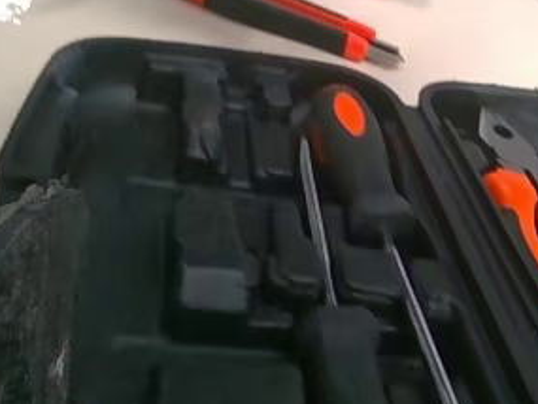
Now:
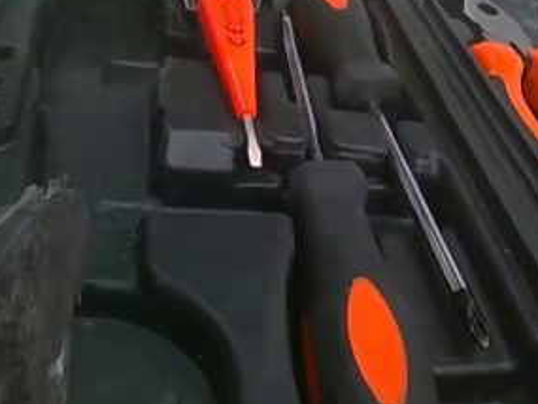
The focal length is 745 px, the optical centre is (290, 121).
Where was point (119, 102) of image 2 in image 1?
[136, 228]
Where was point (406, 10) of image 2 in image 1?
[422, 135]
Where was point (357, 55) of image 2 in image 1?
[373, 187]
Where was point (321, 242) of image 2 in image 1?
[332, 400]
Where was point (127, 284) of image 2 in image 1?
out of view
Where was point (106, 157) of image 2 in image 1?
[120, 290]
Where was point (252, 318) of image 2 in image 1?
out of view
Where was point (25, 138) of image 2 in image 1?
hidden
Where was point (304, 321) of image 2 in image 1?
out of view
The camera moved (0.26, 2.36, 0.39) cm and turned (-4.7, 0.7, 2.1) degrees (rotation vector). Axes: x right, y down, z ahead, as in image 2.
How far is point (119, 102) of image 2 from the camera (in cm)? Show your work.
In image 1: (136, 228)
Lens distortion: small
Without the rotation = (136, 228) rotated by (4.7, -0.7, -2.1) degrees = (131, 172)
Parallax in y = 172 − 102 = 70 px
Pixels from centre = 172 − 121 = 51 px
Depth = (focal length × move down − pixels from centre × move ahead) ÷ parallax = (745 × 2.36 − 51 × 0.39) ÷ 70 = (1758.2 − 19.89) ÷ 70 = 1738.31 ÷ 70 = 24.8 cm
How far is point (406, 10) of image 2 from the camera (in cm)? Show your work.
In image 1: (422, 135)
Lens distortion: small
Without the rotation = (422, 135) rotated by (4.7, -0.7, -2.1) degrees = (412, 69)
Parallax in y = 69 − 10 = 59 px
Pixels from centre = 69 − 121 = -52 px
Depth = (focal length × move down − pixels from centre × move ahead) ÷ parallax = (745 × 2.36 − (-52) × 0.39) ÷ 59 = (1758.2 − (-20.28)) ÷ 59 = 1778.48 ÷ 59 = 30.1 cm
